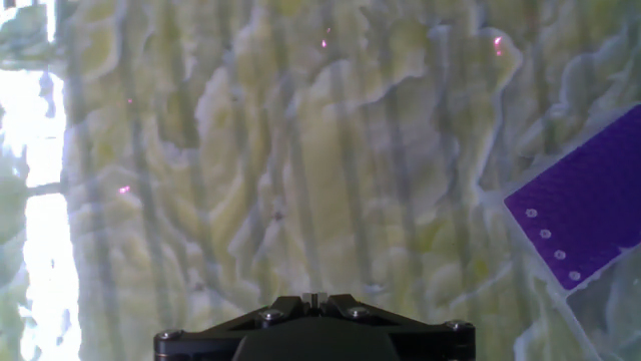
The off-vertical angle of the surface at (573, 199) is 88°.
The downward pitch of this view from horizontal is 88°.
